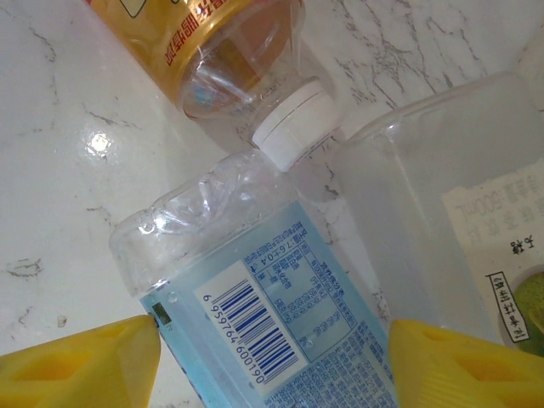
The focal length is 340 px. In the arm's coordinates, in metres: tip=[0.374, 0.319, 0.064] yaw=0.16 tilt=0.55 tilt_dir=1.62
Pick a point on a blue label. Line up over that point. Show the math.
Blue label: at (267, 325)
Where the gripper would land: (274, 335)
Error right in the picture ≈ -0.002 m
Error up in the picture ≈ 0.005 m
Picture right, in the arm's axes = (cos(yaw), sin(yaw)) = (cos(0.16), sin(0.16)) = (0.987, 0.159)
Picture up, in the arm's axes = (-sin(yaw), cos(yaw)) = (-0.159, 0.987)
Move = error right × picture right + error up × picture up = -0.002 × (0.987, 0.159) + 0.005 × (-0.159, 0.987) = (-0.003, 0.005) m
Goal = tip + move = (0.374, 0.319) + (-0.003, 0.005) = (0.371, 0.324) m
Distance to move = √((-0.003)² + 0.005²) = 0.006 m
Lined up before moving (within 0.02 m)? 0.006 < 0.02, so yes
